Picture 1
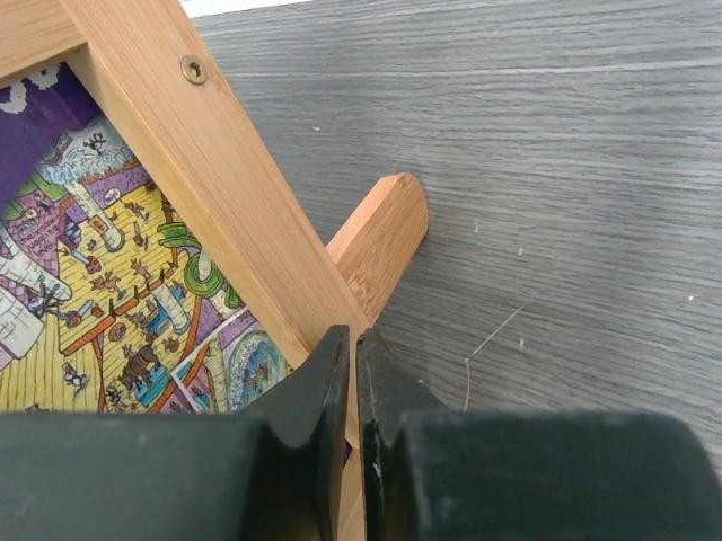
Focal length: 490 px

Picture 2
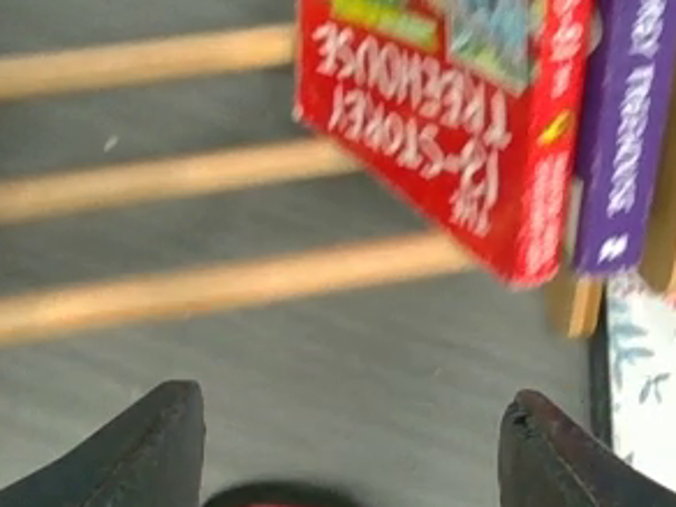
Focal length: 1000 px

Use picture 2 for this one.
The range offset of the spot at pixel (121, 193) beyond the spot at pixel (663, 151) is 7.5 cm.
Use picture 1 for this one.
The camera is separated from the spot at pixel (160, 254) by 12.2 cm.
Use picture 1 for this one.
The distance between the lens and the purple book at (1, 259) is 9.9 cm.
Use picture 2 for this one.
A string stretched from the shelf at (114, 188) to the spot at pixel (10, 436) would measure 10.7 cm.
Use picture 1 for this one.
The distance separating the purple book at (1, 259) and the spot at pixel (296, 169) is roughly 17.8 cm.
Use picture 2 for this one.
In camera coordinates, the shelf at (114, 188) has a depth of 36.4 cm.
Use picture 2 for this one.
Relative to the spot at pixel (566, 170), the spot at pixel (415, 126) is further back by 4.4 cm.
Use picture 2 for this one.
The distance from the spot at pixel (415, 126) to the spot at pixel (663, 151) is 7.9 cm.
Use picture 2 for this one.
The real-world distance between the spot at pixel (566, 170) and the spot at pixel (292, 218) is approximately 15.7 cm.
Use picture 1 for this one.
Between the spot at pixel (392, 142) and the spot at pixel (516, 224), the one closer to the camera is the spot at pixel (516, 224).
